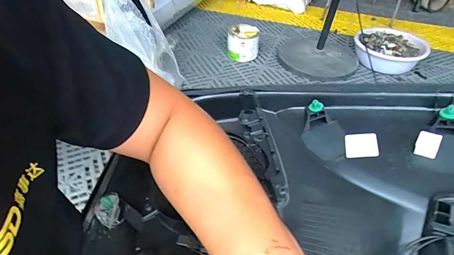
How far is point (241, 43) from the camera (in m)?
1.631
